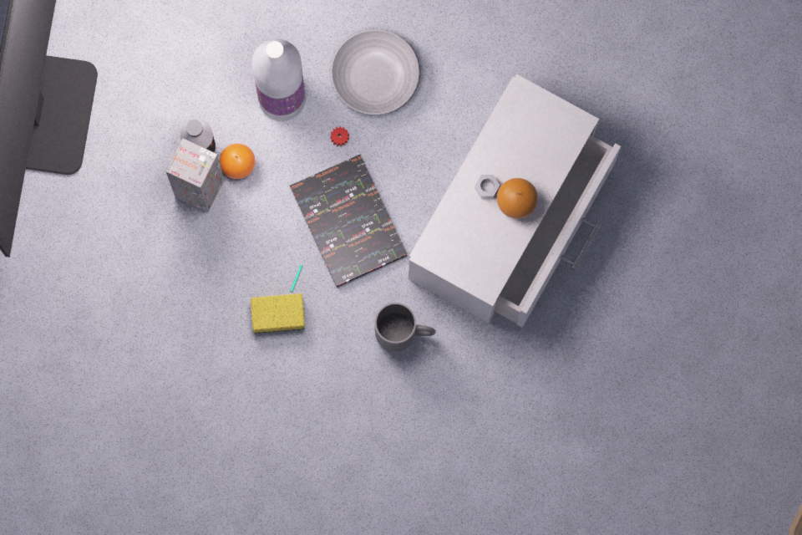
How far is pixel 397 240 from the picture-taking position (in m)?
4.440

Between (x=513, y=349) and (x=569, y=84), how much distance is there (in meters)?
0.515

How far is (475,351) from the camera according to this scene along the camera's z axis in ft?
14.477

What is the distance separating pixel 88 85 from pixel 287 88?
0.431 metres

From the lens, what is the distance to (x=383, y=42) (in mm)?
4514

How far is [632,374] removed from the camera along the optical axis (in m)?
4.406

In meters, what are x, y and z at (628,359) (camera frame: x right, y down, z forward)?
(0.416, 0.167, 4.412)

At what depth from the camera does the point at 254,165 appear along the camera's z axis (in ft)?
14.586

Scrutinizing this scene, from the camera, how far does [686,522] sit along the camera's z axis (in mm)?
4351

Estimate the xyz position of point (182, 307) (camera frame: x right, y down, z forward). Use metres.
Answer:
(-0.401, 0.073, 4.426)

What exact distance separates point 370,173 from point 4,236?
69.3cm

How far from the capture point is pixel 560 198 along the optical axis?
4456 mm

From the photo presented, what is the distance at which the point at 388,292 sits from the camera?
4434mm

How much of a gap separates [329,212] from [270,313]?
0.727ft

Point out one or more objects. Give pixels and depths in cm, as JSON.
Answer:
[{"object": "sponge", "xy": [277, 313], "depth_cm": 439.2}, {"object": "gear", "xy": [339, 133], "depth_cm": 447.8}]
